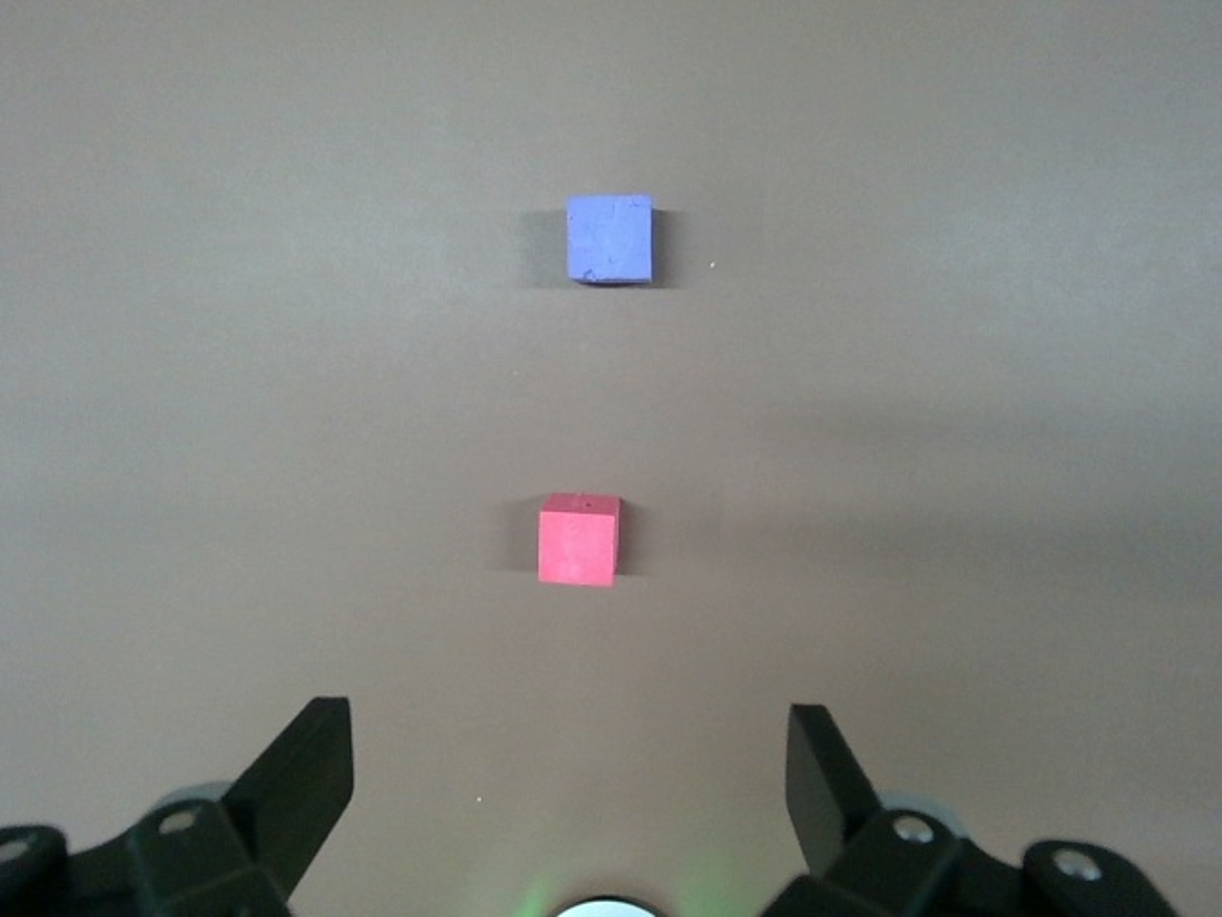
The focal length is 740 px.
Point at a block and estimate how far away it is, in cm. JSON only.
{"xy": [608, 224], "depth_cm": 53.5}
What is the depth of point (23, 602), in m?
0.69
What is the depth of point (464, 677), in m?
0.68
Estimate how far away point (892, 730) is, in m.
0.66
